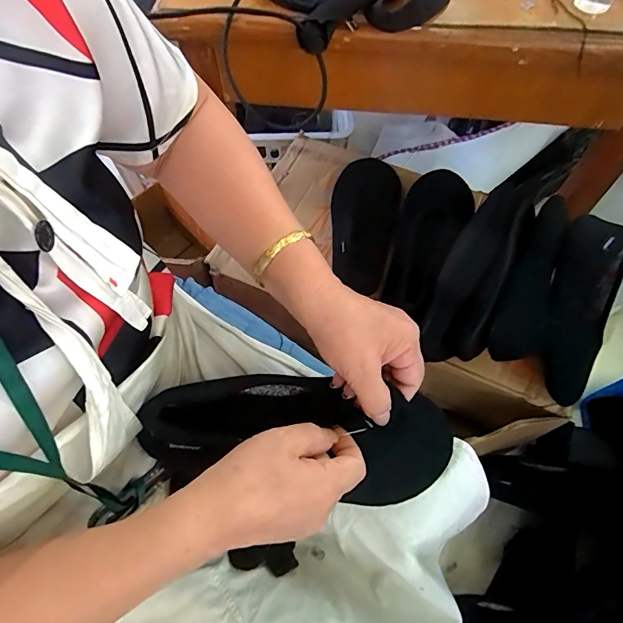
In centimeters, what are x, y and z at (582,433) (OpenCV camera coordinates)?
(47.5, 21.5, 75.4)

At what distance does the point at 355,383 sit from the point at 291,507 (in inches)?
3.73

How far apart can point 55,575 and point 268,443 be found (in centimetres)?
13.6

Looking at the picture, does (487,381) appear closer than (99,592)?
No

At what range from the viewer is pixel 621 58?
446 millimetres

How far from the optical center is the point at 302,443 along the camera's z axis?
301mm

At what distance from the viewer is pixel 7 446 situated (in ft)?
0.742

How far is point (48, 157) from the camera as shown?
21.4 cm

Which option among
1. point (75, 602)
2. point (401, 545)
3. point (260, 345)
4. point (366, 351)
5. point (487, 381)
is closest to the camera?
point (75, 602)

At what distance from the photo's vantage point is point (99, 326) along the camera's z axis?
0.862 ft

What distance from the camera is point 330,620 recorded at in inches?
13.90

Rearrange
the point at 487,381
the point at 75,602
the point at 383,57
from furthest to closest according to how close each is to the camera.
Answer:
the point at 487,381
the point at 383,57
the point at 75,602

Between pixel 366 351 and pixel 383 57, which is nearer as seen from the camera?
pixel 366 351

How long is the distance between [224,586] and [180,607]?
1.40 inches

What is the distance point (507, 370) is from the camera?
0.579 m

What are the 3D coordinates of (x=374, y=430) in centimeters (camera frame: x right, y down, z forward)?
(5.1, 9.6, 34.5)

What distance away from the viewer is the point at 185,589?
13.31 inches

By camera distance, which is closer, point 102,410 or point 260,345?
point 102,410

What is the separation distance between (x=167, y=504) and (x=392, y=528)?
186 mm

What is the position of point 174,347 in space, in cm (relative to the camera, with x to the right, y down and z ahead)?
(-13.3, 3.5, 41.8)

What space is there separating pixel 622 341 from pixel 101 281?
107.9 cm

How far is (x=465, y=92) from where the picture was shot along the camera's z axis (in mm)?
491

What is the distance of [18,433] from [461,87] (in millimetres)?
523
